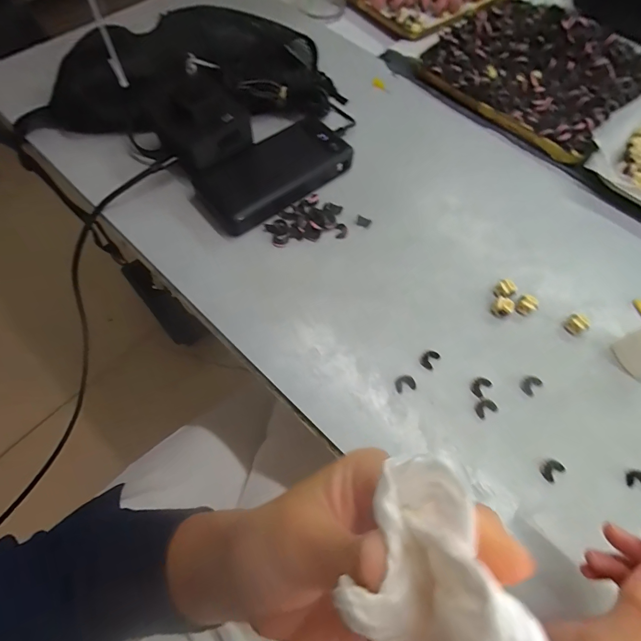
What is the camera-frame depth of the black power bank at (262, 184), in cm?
38.2
